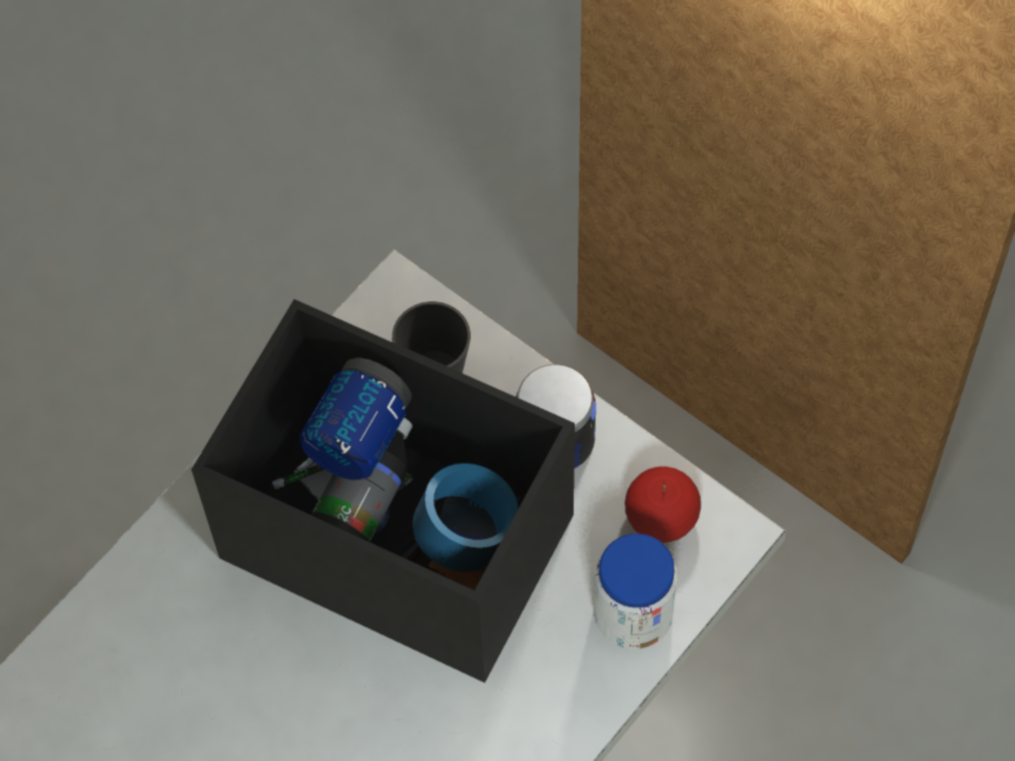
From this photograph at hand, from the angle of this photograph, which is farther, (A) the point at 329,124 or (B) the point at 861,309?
(A) the point at 329,124

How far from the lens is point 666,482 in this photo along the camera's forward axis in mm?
2531

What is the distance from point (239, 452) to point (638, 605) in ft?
1.351

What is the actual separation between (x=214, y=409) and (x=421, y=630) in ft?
3.447

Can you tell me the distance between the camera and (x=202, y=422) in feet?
11.293

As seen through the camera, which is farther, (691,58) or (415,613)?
(691,58)

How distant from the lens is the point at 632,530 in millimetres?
2584

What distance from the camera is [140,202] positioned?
3.595 meters

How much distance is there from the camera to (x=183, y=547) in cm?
258.5

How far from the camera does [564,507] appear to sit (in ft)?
8.290

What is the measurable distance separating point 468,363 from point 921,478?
2.312 ft

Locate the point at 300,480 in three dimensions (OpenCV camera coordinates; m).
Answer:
(-0.204, 0.098, 2.528)

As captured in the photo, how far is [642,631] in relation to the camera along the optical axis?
2480mm

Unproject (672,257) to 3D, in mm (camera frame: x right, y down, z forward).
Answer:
(200, -150, 3107)

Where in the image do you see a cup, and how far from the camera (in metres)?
[434,333], 2.647 metres

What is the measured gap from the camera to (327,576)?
2.461m

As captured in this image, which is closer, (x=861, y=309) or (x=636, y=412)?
(x=861, y=309)

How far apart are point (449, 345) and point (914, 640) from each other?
93.5cm

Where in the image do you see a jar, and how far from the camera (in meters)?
[356,419], 2.397 meters
